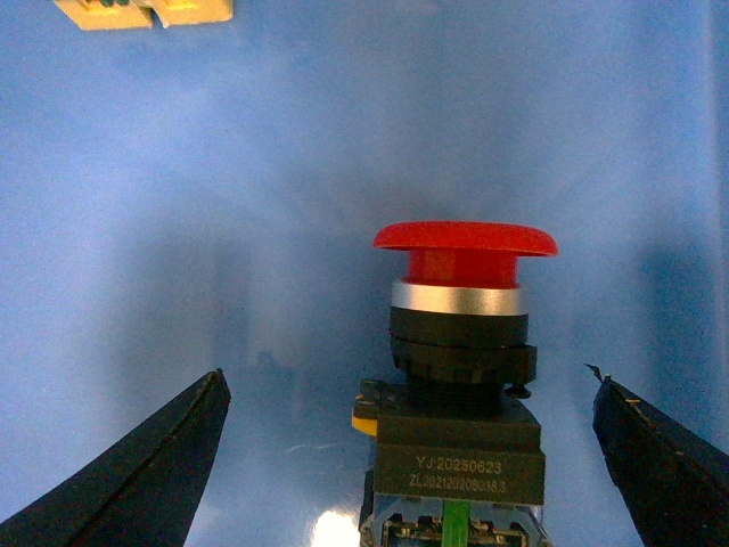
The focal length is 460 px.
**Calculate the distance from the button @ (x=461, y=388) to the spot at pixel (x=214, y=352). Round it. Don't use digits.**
Seven centimetres.

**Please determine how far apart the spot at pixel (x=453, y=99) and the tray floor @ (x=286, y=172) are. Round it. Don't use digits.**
Five centimetres.

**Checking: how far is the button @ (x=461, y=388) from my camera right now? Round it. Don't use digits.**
Nine centimetres.

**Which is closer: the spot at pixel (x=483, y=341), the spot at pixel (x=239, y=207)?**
The spot at pixel (x=483, y=341).

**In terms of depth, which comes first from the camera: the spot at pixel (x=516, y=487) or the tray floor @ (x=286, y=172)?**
The spot at pixel (x=516, y=487).

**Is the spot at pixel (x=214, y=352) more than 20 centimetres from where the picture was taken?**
No.

